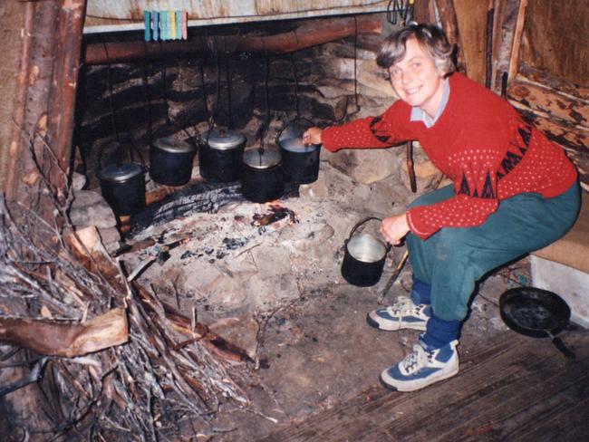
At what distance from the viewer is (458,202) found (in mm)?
2275

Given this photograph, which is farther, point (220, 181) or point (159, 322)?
point (220, 181)

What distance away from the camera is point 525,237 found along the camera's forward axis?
2562 millimetres

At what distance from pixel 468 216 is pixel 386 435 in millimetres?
1215

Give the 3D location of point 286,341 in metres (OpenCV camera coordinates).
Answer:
(-0.05, 0.78, 2.97)

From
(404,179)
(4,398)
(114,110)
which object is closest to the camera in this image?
(4,398)

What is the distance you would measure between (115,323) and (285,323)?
142cm

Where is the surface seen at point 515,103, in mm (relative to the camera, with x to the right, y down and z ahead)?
(1676, -892, 3488)

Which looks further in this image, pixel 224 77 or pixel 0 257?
pixel 224 77

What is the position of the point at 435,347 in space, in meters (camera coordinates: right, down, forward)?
(0.82, 0.74, 2.68)

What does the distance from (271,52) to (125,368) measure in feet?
7.42

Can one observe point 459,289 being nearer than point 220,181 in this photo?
Yes

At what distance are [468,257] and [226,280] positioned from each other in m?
1.64

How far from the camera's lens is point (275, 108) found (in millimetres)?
3756

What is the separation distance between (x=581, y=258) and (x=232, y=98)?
8.59 ft

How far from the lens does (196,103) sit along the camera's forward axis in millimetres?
3447

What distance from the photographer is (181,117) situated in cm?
343

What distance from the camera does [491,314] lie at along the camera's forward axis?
10.6ft

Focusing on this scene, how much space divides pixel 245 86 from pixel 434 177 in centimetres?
170

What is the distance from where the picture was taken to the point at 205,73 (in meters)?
3.36

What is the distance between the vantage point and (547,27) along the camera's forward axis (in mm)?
3107

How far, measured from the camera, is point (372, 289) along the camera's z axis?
11.4ft

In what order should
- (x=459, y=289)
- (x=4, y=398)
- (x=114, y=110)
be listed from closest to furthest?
(x=4, y=398) < (x=459, y=289) < (x=114, y=110)
